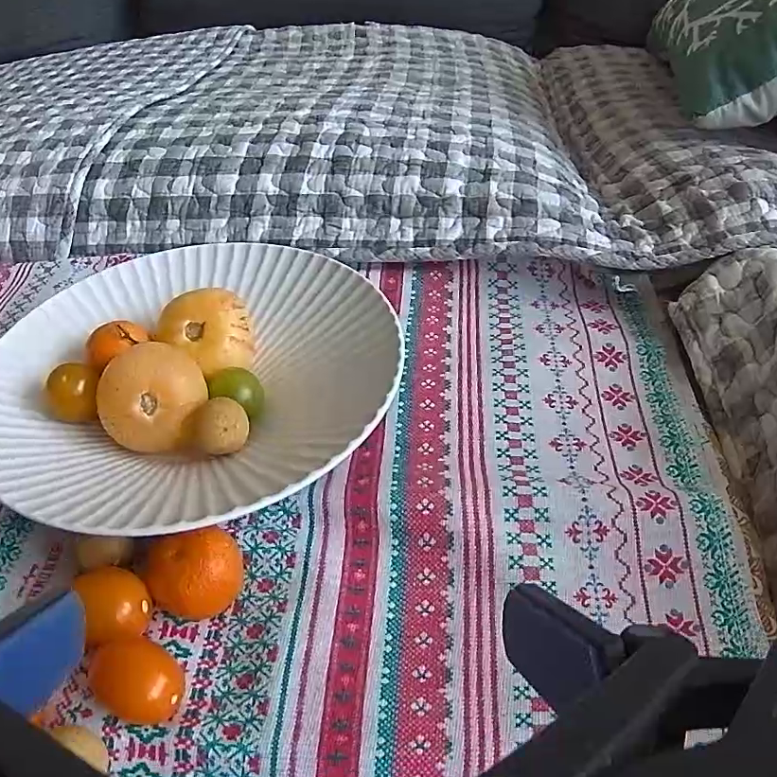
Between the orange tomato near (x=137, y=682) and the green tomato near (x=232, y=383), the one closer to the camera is the orange tomato.
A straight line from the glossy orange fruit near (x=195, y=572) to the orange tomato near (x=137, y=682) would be 0.048 m long.
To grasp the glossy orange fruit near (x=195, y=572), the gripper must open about 0.038 m.
